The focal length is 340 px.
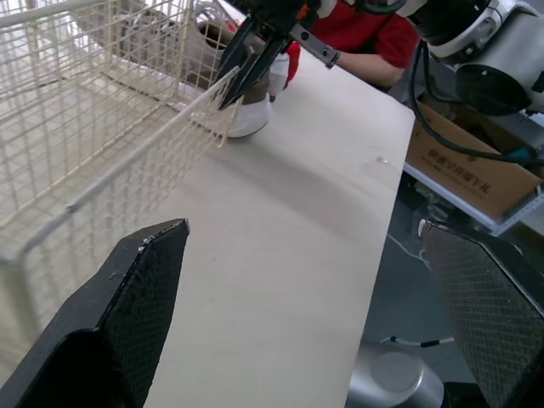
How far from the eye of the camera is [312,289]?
11.44 inches

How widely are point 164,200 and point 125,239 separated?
0.734 feet

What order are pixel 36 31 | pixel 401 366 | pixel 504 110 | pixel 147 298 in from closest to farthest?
pixel 147 298, pixel 36 31, pixel 504 110, pixel 401 366

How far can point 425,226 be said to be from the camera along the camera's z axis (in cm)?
9.8

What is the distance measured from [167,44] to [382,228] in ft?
0.99

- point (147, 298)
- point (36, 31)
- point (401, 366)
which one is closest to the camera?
point (147, 298)

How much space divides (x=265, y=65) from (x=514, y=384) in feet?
0.86

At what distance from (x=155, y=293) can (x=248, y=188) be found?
0.27 metres

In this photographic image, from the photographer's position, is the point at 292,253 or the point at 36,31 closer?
the point at 36,31

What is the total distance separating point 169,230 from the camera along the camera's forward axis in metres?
0.08

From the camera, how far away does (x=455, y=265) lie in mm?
81

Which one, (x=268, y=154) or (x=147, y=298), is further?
(x=268, y=154)

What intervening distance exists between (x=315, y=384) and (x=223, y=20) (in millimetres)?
349

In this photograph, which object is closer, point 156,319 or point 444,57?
point 156,319

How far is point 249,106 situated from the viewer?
1.232ft

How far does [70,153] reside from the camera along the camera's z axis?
0.29 meters

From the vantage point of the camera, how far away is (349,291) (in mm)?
306

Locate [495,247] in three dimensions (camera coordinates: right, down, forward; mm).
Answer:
(48, 9, 71)

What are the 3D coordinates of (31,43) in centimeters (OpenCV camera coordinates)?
(-15.6, -10.5, 21.6)

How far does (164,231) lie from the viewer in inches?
3.24

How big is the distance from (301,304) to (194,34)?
27.2 cm

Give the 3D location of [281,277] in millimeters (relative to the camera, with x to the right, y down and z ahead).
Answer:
(8, 62, 287)

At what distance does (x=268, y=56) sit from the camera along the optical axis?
0.884 feet
